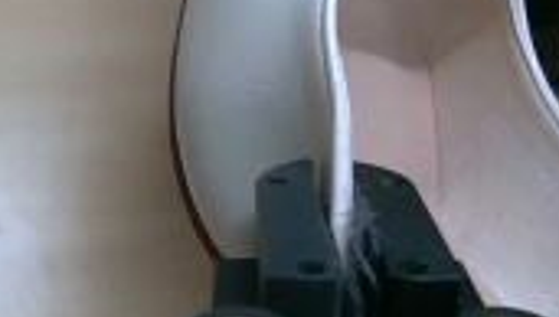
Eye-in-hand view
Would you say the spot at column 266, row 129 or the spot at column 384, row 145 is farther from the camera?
The spot at column 384, row 145 is the farther one.

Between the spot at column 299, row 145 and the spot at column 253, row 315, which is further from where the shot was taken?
The spot at column 299, row 145 is deeper.

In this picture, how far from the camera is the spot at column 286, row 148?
Close to 12.7 centimeters.

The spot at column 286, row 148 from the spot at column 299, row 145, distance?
0.3 centimeters

